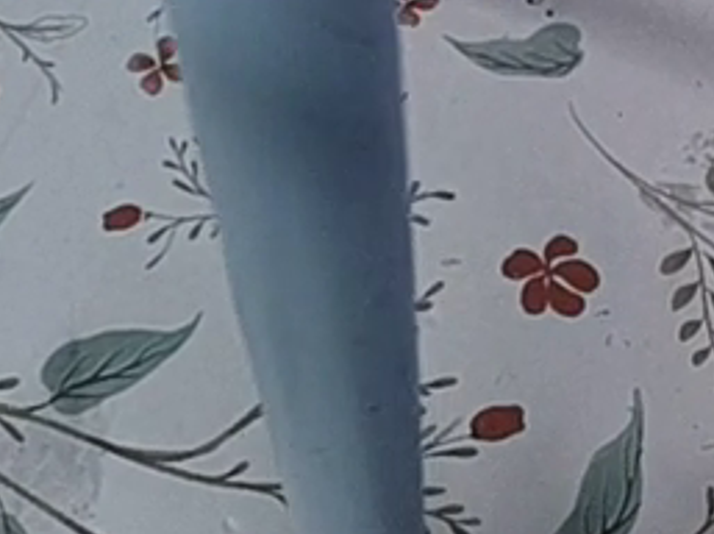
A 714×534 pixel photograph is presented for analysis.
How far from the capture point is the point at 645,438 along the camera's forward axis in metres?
0.161

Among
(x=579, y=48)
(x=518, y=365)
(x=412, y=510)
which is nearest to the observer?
(x=412, y=510)

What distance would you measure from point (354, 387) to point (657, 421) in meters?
0.107

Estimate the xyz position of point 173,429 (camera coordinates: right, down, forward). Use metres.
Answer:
(-0.033, 0.030, 0.168)

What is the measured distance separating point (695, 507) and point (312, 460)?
0.104 metres

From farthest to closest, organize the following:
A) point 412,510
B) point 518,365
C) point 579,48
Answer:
point 579,48 → point 518,365 → point 412,510

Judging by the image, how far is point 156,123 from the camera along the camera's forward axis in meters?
0.192

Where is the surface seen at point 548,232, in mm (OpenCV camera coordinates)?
(36, -6, 177)

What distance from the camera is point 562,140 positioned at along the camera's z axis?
184 millimetres

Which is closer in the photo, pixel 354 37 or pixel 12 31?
pixel 354 37

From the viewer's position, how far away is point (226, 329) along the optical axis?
6.87 inches

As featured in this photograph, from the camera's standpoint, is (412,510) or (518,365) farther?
(518,365)

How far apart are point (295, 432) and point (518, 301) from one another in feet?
0.337

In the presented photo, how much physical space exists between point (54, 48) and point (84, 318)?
0.215 feet

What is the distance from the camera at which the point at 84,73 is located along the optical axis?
0.651 feet

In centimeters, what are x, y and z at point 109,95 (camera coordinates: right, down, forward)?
(-5.3, -3.6, 19.6)

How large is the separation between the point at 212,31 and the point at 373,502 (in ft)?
0.157

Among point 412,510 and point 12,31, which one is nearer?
point 412,510

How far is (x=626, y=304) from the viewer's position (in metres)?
0.171

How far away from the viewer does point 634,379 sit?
0.165m

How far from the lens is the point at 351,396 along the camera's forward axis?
2.82 inches

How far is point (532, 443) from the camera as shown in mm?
163

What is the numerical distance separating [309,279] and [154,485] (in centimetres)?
11.4
